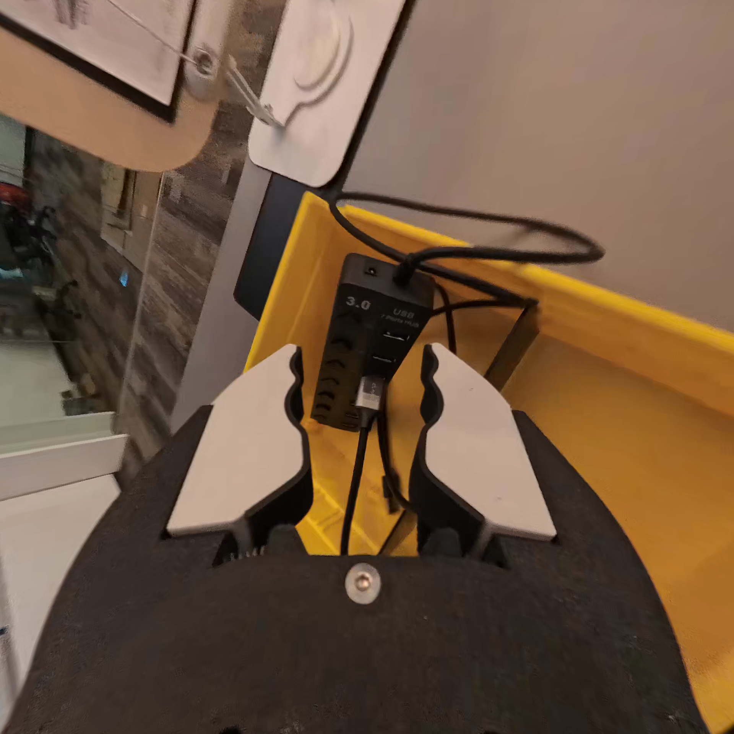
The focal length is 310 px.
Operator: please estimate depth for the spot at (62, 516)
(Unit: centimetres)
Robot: Approximately 229.2 cm.
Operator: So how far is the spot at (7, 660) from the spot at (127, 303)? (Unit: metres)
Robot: Approximately 2.299 m.
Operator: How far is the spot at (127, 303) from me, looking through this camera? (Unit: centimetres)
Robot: Approximately 256.9 cm.
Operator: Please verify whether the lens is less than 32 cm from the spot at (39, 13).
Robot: Yes.
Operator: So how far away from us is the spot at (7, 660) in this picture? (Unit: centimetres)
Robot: Approximately 165.8 cm.
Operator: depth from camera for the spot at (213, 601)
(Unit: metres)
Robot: Approximately 0.047 m.
